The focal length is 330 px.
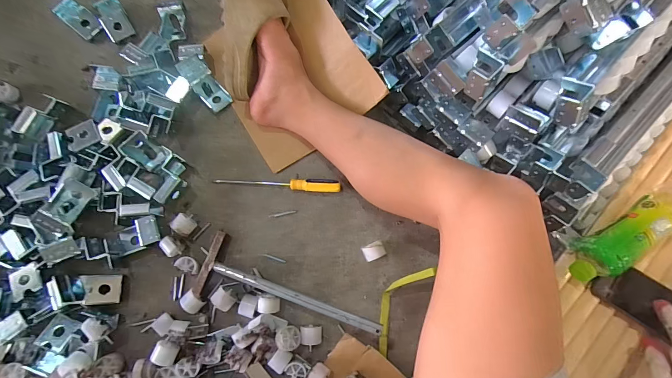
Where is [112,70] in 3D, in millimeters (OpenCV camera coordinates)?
(-401, -212, 589)

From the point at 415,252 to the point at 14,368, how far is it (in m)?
0.658

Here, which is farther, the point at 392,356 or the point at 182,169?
the point at 182,169

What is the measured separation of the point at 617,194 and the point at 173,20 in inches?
33.89

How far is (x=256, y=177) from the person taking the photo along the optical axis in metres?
0.589

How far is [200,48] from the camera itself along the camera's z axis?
1.960ft

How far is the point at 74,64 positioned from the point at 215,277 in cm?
50.7

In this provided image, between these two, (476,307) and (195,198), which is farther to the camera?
(195,198)

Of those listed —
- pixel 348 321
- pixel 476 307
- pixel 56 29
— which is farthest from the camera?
pixel 56 29

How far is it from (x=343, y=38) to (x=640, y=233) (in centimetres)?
53.9

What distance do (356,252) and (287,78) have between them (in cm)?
31.4

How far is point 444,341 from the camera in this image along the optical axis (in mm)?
412

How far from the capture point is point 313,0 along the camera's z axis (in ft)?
1.766

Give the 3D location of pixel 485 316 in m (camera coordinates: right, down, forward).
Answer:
(0.176, 0.150, 0.386)

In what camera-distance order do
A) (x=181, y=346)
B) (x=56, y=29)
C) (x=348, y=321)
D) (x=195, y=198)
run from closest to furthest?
(x=348, y=321) → (x=181, y=346) → (x=195, y=198) → (x=56, y=29)

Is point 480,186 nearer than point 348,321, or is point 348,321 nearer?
point 480,186

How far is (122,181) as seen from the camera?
544 mm

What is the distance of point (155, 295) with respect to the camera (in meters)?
0.551

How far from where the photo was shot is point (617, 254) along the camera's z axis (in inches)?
19.17

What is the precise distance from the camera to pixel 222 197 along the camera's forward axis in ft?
1.892

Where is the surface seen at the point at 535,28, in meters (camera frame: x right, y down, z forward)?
(0.247, -0.198, 0.406)

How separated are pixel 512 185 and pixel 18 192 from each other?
73.9 cm

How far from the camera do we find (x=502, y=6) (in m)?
0.376
